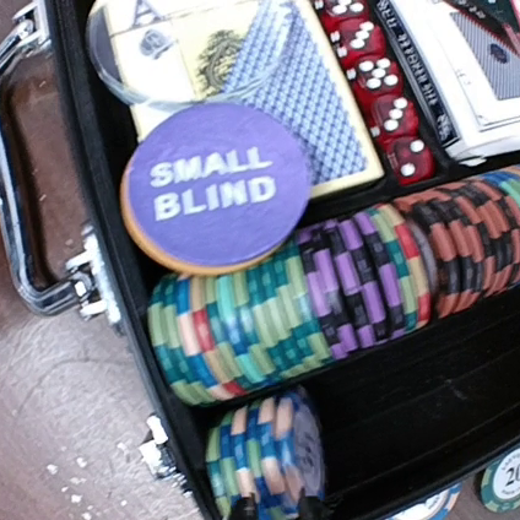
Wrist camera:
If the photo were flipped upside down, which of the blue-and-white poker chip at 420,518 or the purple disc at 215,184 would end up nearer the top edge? The blue-and-white poker chip.
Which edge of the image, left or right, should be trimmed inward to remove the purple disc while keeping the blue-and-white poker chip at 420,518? Left.
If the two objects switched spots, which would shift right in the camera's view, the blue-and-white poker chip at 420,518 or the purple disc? The purple disc.
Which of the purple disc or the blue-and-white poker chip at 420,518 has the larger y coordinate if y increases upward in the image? The purple disc.
